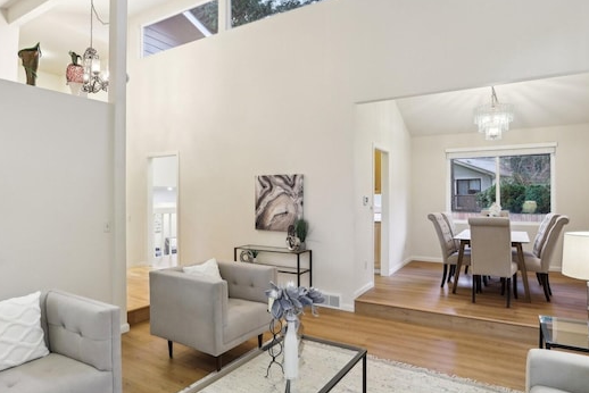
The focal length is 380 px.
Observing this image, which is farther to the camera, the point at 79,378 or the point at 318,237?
the point at 318,237

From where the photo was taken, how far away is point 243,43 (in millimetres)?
5434

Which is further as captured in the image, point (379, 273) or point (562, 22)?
point (379, 273)

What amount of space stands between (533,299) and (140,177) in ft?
20.0

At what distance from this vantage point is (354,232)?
4633mm

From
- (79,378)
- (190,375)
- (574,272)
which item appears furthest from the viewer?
(190,375)

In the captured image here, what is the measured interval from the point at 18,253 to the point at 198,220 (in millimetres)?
2983

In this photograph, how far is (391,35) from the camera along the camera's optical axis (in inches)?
173

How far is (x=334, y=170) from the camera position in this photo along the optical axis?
4.73 m

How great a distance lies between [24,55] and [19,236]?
1645 mm

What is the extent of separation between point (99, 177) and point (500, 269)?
443 cm

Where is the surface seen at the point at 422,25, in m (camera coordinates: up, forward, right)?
(1.86, 4.23, 1.38)

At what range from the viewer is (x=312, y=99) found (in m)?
4.89

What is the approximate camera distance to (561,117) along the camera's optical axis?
615 cm

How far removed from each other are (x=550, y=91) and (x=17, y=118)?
6486 millimetres

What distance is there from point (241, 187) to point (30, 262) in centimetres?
290

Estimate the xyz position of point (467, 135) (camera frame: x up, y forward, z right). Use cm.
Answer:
(109, 698, 309)

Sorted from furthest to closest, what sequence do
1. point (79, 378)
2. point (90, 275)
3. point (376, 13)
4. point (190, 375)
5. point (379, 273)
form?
point (379, 273)
point (376, 13)
point (90, 275)
point (190, 375)
point (79, 378)

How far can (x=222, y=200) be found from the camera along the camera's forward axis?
5648mm

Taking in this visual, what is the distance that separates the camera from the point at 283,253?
201 inches

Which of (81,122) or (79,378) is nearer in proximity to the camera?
(79,378)

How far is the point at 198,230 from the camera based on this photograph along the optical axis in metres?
5.85

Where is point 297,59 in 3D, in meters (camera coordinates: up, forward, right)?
(1.79, 5.00, 0.03)
